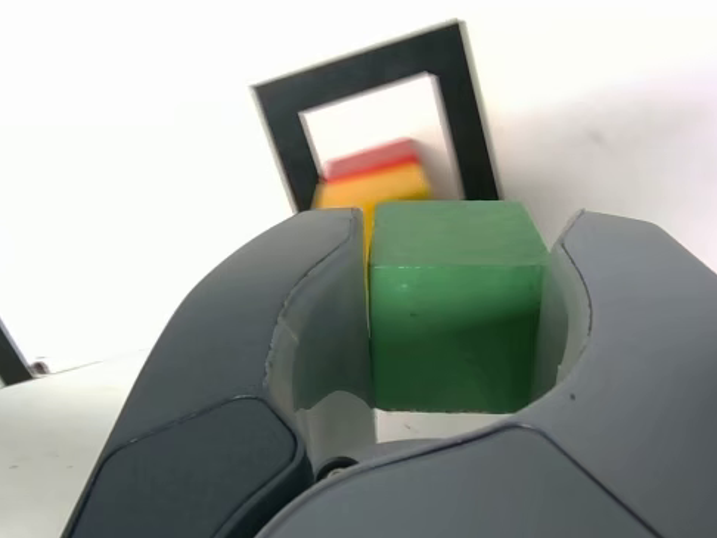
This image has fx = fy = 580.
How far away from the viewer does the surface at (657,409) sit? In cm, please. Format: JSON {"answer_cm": 6.3}
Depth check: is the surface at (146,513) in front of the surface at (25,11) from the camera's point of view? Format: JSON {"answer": true}
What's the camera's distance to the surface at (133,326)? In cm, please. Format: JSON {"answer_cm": 30.4}
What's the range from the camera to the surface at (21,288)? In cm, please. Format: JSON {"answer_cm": 29.6}
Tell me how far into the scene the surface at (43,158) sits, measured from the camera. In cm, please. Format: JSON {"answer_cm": 27.2}
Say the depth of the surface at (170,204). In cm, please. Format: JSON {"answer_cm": 28.0}
